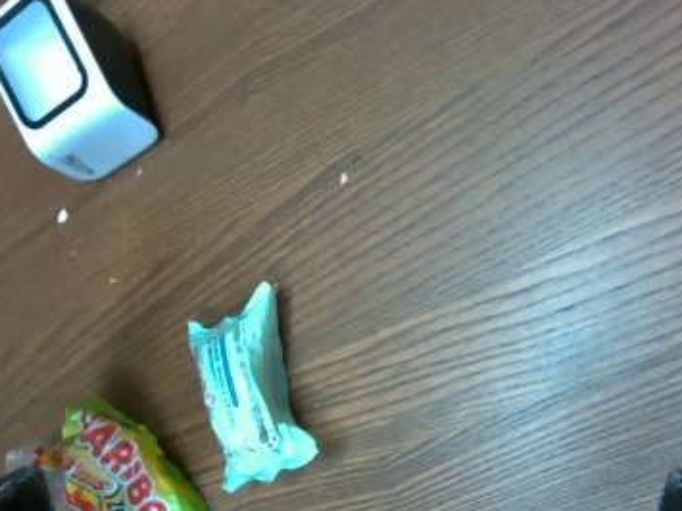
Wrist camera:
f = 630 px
Tell me the distance from the viewpoint to point x=291, y=389.
41.8 cm

Judging from the image, how far is point x=0, y=463 from point x=221, y=77?
38.0 cm

Straight-line distance, point x=39, y=325 to point x=12, y=421?
8.7 cm

How long would a straight line from point x=291, y=389 to point x=490, y=308 be?
14.5 cm

Give me the range from the camera to point x=490, y=267.
37.0 cm

Compute the depth of point x=39, y=325 in camera coordinates.
53.8 cm

Which of point x=490, y=308 and point x=12, y=421 is at the front, depth-wise?
point x=490, y=308

Depth of point x=0, y=463 from the viewer?
53.6 cm

